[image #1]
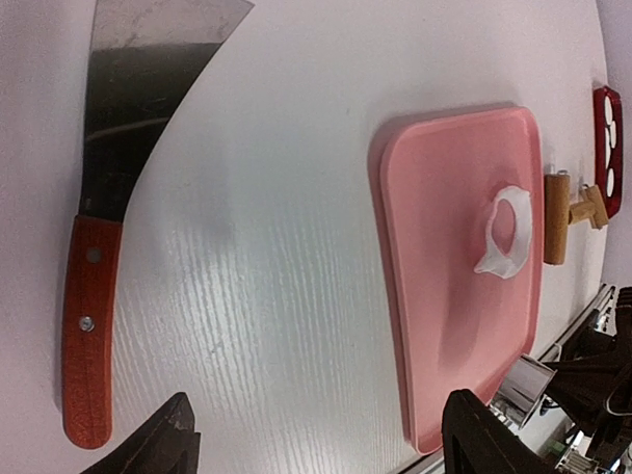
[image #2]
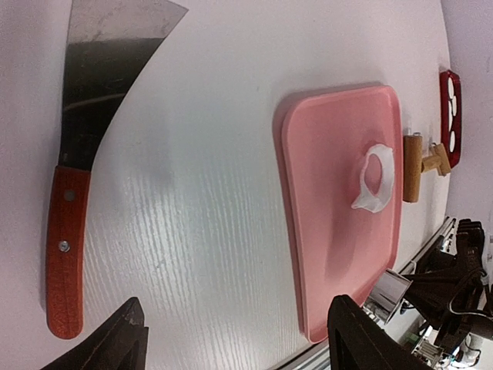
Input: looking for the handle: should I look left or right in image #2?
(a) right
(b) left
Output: b
